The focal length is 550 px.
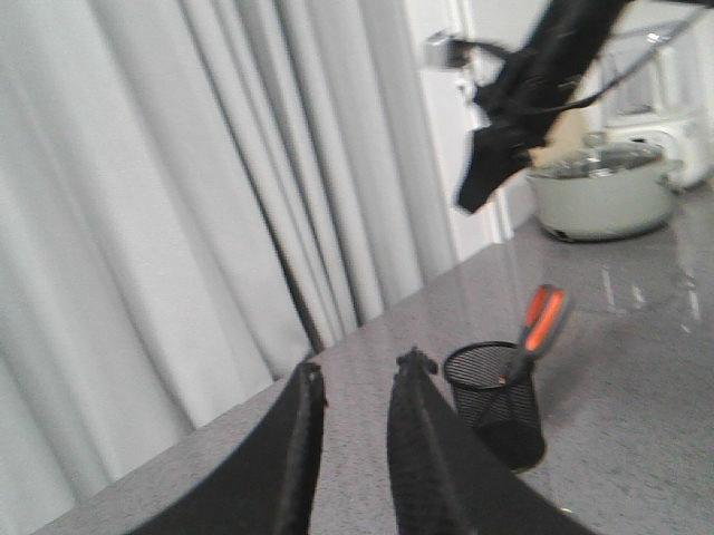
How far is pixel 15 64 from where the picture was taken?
0.59 meters

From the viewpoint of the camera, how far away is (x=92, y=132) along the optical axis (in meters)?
0.63

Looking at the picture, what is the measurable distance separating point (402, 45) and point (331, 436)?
697mm

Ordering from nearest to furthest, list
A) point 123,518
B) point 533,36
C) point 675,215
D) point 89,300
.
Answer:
1. point 533,36
2. point 123,518
3. point 89,300
4. point 675,215

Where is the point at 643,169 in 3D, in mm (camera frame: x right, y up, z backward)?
(504, 133, -980)

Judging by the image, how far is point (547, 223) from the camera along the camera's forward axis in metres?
1.12

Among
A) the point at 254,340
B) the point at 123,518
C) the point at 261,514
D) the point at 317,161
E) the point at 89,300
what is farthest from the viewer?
the point at 317,161

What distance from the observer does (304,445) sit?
80 millimetres

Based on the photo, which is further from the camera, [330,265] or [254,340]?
[330,265]

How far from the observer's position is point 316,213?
88.8 centimetres

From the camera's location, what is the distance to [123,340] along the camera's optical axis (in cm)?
65.8

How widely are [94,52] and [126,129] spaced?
8.9 cm

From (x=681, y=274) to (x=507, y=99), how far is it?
574 millimetres

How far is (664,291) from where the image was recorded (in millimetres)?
803

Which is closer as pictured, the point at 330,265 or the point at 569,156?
the point at 330,265

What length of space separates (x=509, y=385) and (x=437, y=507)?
0.46 meters

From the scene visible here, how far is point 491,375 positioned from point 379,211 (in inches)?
19.04

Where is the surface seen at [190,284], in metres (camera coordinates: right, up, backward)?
(-0.213, -0.050, -0.702)

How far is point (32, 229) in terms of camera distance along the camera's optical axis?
1.907 feet

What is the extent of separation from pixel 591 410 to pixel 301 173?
0.53 metres

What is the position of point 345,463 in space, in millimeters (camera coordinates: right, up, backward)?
(-13, -233, -592)

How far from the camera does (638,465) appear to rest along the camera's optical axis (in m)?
0.50
